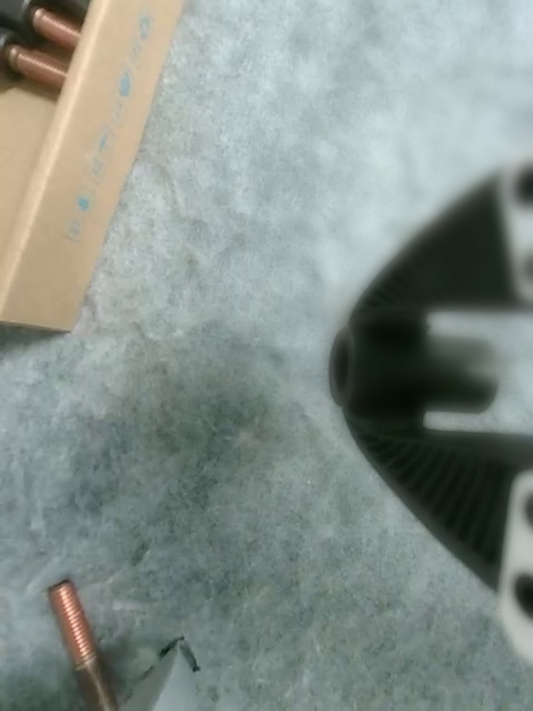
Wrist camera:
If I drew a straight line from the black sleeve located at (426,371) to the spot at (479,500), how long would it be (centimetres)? 3.8 cm.
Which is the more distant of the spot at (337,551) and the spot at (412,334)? The spot at (337,551).
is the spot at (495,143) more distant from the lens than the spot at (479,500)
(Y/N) Y.
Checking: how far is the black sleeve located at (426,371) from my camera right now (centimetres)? 11.6 cm.
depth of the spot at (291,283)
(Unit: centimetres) 19.1 cm.
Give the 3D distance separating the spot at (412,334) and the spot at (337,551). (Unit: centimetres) 10.3 cm.
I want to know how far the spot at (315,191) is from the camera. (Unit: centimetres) 19.3 cm.
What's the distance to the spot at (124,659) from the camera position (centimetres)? 18.8 cm.
